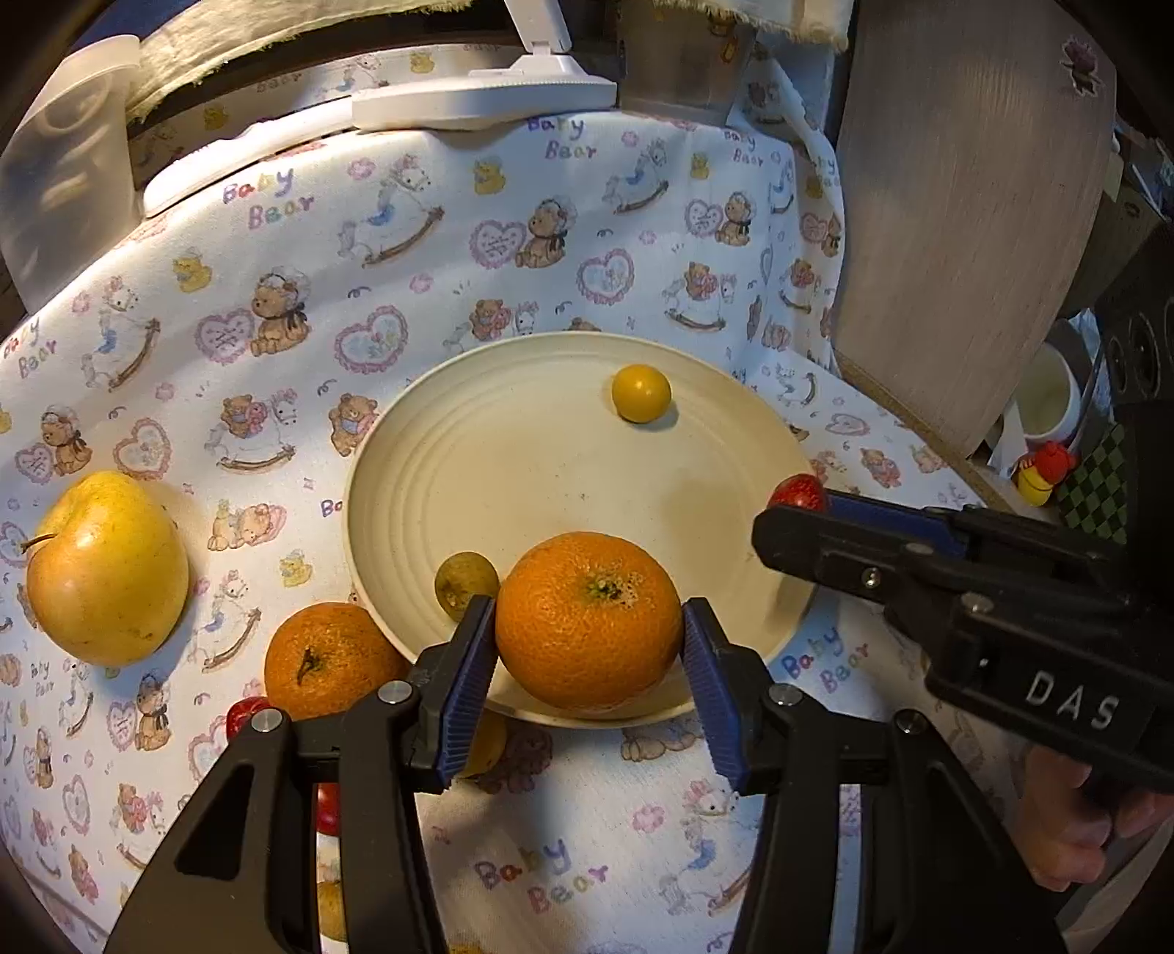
Operator: How far should the small yellow round fruit at (641, 393) move left/right, up/down and forward/back, in the camera's frame, to reach where the orange mandarin at (588, 619) is?
Robot: 0.027 m left, 0.076 m down, 0.112 m back
Operator: Is the orange mandarin closer to the camera than the cream plate at (513, 470)? Answer closer if so, farther if not.
Robot: closer
Operator: Is the small yellow round fruit at (641, 393) narrow enough for the robot's fingers, which open to 0.04 m? Answer yes or no.
Robot: yes
